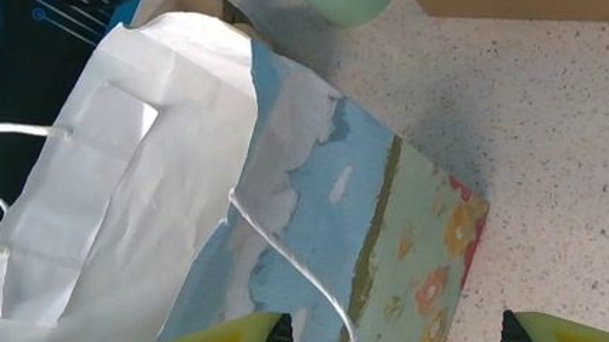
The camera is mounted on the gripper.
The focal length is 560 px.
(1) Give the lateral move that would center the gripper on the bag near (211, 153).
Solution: left: 11.9 cm
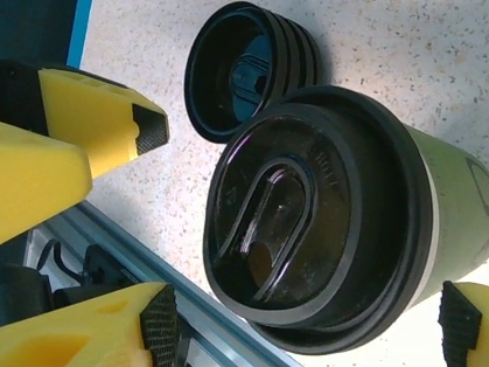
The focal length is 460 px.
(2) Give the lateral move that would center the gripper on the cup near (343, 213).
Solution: right: 1.1 cm
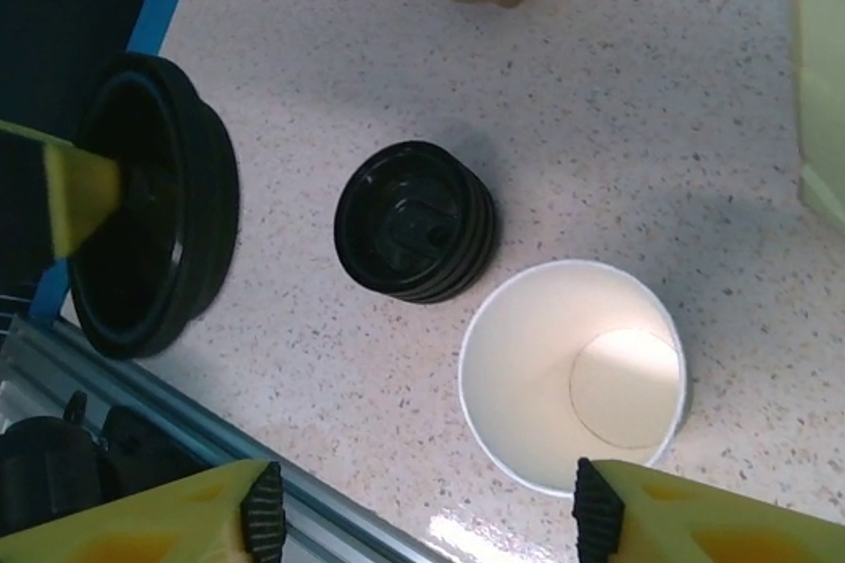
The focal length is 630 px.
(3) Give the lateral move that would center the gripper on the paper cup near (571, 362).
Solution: right: 8.0 cm
